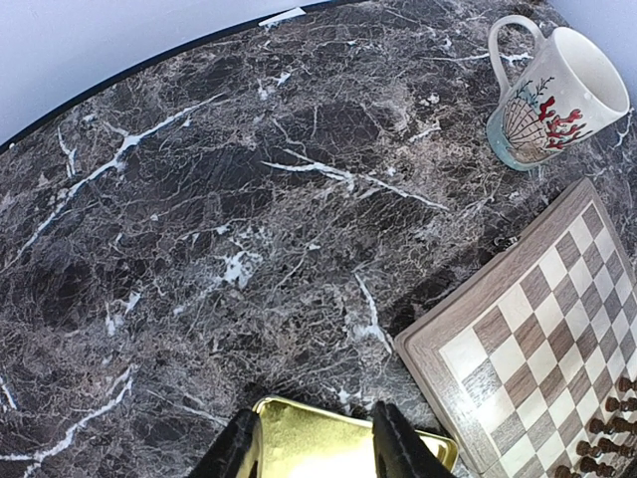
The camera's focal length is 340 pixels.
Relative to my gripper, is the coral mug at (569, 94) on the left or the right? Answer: right
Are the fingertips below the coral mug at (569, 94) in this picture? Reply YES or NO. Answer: YES
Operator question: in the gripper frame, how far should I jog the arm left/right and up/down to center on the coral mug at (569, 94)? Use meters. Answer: right: 0.199 meters; up: 0.111 meters
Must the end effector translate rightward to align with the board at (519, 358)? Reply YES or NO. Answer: YES
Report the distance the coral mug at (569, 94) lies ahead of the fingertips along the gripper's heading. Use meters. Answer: 0.163 meters
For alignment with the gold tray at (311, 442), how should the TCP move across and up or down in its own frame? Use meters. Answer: left: 0.002 meters; down: 0.150 meters
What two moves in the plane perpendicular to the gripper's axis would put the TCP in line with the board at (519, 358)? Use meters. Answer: right: 0.170 meters; down: 0.098 meters
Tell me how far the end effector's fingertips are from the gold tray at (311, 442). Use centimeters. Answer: 17.3 centimeters
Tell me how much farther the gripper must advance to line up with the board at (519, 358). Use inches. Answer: 4.5 inches
